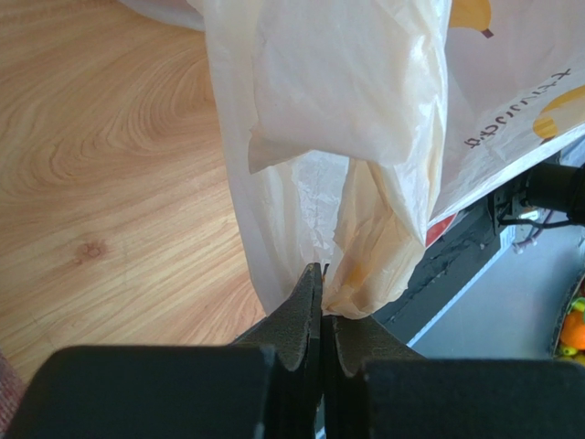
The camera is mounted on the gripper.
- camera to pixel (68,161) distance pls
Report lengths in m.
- Its depth is about 0.212 m.
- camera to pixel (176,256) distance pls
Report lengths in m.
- Its depth is about 0.260 m.
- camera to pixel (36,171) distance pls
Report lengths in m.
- Its depth is about 0.205 m.
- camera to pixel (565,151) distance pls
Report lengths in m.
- Its depth is about 0.586 m.
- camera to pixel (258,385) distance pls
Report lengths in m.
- Its depth is about 0.032 m.
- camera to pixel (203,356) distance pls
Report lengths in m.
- Its depth is about 0.034 m.
